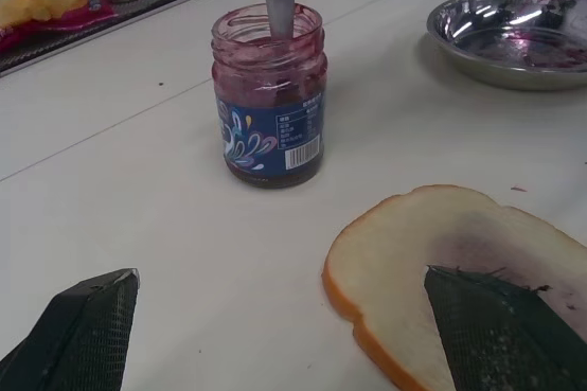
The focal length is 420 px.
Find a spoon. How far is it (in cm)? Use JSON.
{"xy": [280, 10], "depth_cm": 18.6}
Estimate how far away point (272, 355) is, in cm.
16.5
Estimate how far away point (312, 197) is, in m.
0.22
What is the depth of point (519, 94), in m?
0.27
